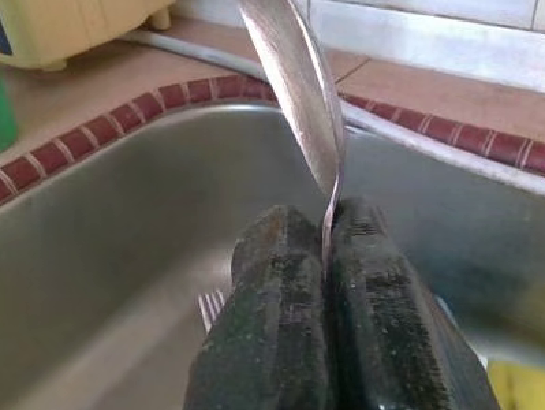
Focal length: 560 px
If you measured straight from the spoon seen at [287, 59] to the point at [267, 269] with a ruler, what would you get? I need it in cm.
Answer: 5.2
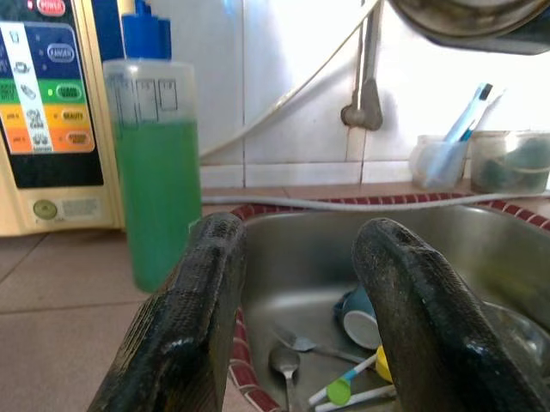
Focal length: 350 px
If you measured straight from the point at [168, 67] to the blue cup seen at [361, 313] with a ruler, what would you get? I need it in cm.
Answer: 32.9
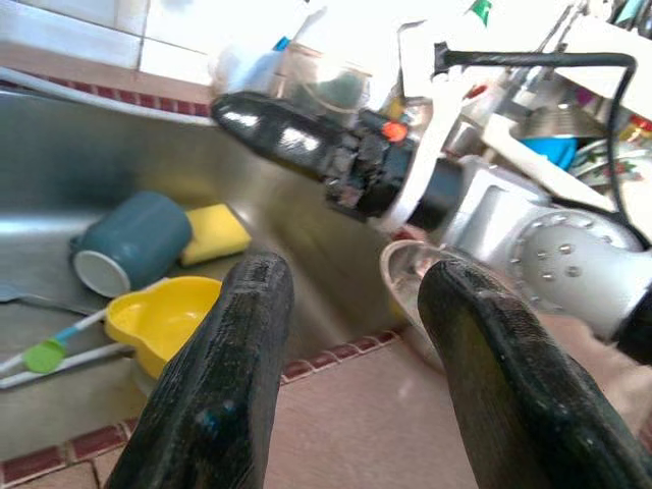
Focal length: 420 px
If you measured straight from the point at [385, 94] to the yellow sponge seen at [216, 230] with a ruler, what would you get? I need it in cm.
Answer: 29.7
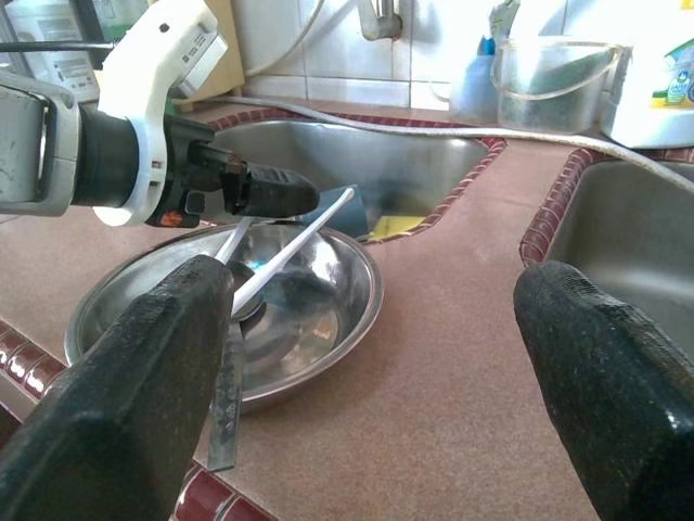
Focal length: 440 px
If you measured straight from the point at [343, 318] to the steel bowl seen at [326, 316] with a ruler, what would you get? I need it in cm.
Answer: 1.0
